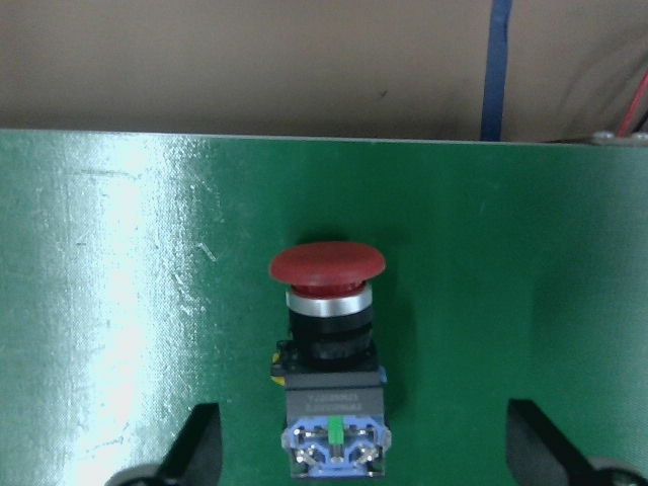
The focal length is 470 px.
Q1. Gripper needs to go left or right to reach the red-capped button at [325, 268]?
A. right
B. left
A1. B

